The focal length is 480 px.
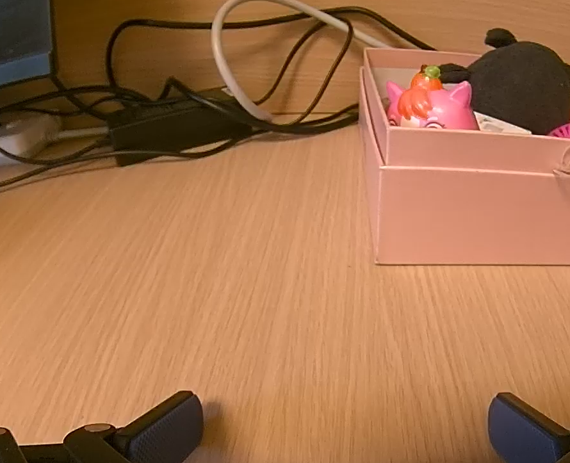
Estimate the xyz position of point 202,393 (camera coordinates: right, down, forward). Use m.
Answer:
(-0.031, 0.058, 0.169)

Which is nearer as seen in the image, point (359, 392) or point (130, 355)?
point (359, 392)

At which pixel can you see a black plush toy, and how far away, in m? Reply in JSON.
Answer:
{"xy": [523, 84], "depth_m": 0.250}

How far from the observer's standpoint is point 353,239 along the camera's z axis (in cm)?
24.9

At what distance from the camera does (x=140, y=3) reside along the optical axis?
1.261 ft

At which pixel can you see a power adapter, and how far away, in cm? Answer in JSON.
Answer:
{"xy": [174, 126], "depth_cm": 35.9}

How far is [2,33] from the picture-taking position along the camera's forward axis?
0.265 m

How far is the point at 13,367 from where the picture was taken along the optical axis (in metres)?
0.184

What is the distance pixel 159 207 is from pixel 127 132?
0.090 meters

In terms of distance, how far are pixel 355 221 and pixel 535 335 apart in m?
0.118

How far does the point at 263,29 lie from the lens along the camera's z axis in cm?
39.1

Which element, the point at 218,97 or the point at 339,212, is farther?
the point at 218,97

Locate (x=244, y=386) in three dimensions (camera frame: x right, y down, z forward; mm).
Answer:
(-16, 56, 171)

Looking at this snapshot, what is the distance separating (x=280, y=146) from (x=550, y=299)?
0.229 meters

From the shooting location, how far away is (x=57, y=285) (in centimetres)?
23.4

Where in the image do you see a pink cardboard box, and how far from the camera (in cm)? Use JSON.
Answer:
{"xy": [539, 216], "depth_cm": 20.4}

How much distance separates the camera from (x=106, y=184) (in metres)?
0.332

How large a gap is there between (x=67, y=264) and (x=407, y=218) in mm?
181

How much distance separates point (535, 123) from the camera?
24.8 centimetres

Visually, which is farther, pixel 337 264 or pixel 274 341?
pixel 337 264
